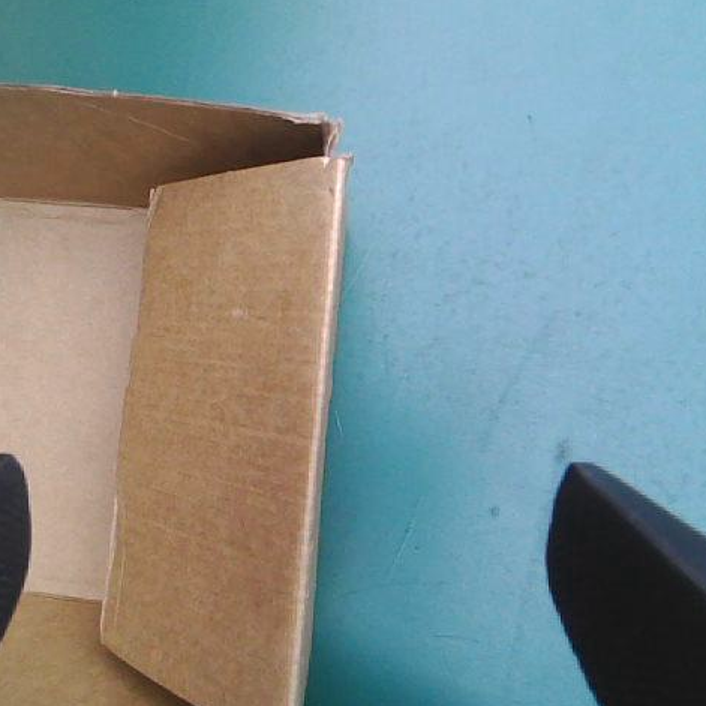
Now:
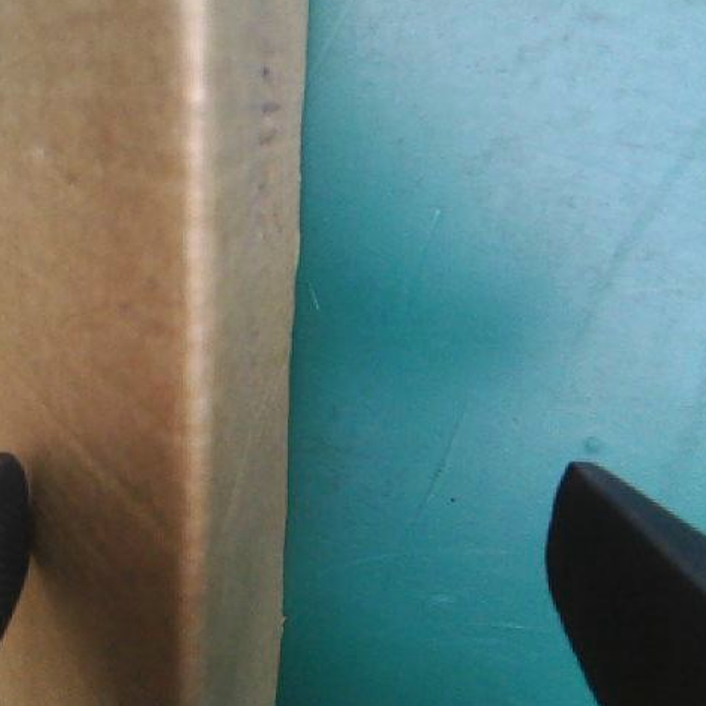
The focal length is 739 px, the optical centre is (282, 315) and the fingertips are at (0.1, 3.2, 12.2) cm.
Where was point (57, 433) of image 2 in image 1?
[228, 431]
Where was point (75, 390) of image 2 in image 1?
[247, 404]
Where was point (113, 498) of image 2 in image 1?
[269, 441]
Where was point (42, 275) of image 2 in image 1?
[228, 361]
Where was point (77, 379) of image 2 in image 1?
[249, 399]
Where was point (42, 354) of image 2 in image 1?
[221, 397]
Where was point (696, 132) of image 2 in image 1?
[534, 339]
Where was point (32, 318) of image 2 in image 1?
[214, 383]
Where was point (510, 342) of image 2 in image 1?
[445, 450]
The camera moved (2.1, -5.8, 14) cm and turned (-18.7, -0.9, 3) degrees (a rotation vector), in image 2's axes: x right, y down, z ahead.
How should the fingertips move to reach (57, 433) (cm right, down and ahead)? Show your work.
Match in image 1: (228, 431)
Lens distortion: small
With the camera's turn undone = (228, 431) rotated by (18.7, 0.9, -3) degrees = (239, 190)
Disparity in y = 190 - 433 = -243 px
Pixels from centre = 190 - 315 = -125 px
Depth = (focal length * move down - pixels from centre * move ahead) / disparity = (739 * (-5.8) - (-125) * 14) / (-243) = (-4286.2 - (-1750)) / (-243) = -2536.2 / (-243) = 10.4 cm
Right of the camera = (x - centre x) * depth / focal length = (57 - 282) * 10.4 / 739 = -3.2 cm
Down from the camera = (y - centre y) * depth / focal length = (433 - 315) * 10.4 / 739 = 1.7 cm
Offset = (right, down, depth) - fingertips = (-3.2, 1.7, 10.4) - (0.1, 3.2, 12.2) = (-3.3, -1.5, -1.8) cm
Between the fingers? no
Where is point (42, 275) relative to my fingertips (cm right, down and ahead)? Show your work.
Match in image 1: (228, 361)
Lens distortion: small
With the camera's turn undone = (228, 361) rotated by (18.7, 0.9, -3) degrees = (234, 118)
Disparity in x = 234 - 42 = 192 px
Pixels from centre = 234 - 282 = -48 px
Depth = (focal length * move right - pixels from centre * move ahead) / disparity = (739 * 2.1 - (-48) * 14) / 192 = (1551.9 - (-672)) / 192 = 2223.9 / 192 = 11.6 cm
Right of the camera = (x - centre x) * depth / focal length = (42 - 282) * 11.6 / 739 = -3.8 cm
Down from the camera = (y - centre y) * depth / focal length = (275 - 315) * 11.6 / 739 = -0.6 cm
Offset = (right, down, depth) - fingertips = (-3.8, -0.6, 11.6) - (0.1, 3.2, 12.2) = (-3.9, -3.8, -0.6) cm
Between the fingers? no
